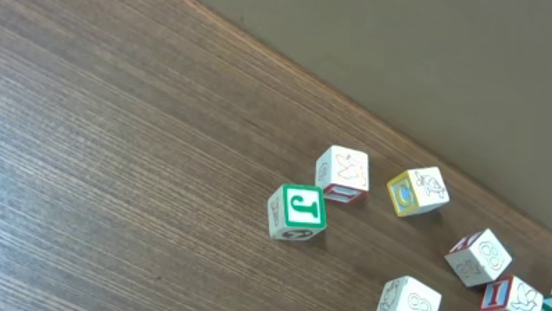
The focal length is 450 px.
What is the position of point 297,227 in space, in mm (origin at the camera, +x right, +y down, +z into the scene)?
(14, 47, 291)

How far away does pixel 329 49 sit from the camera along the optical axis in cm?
37.0

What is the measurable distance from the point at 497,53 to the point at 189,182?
0.230m

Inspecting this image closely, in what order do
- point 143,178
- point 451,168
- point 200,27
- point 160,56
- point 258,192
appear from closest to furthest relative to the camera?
point 143,178
point 258,192
point 160,56
point 200,27
point 451,168

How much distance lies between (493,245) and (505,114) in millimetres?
101

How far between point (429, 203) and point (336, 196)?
71mm

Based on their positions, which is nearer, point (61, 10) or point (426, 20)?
point (426, 20)

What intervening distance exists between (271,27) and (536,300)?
29.8 centimetres

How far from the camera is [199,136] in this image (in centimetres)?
33.0

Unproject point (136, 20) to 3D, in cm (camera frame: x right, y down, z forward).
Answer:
(-10.7, -10.3, 35.6)

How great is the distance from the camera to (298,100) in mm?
375

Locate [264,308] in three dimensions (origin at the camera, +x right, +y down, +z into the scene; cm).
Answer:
(-0.8, 10.1, 29.0)

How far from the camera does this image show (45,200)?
27.6 cm

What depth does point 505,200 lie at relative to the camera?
0.406 m

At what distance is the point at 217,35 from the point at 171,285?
0.204 meters

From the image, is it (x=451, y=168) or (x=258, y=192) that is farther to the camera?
(x=451, y=168)

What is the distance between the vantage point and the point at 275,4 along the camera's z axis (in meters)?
0.362

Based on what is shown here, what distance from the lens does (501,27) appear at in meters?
0.297

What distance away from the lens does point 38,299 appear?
0.822 feet

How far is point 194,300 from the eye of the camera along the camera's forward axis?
10.94 inches

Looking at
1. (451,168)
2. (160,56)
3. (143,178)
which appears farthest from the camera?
(451,168)

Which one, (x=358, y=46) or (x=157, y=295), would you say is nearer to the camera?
(x=157, y=295)

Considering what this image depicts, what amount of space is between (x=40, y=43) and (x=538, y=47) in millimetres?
337
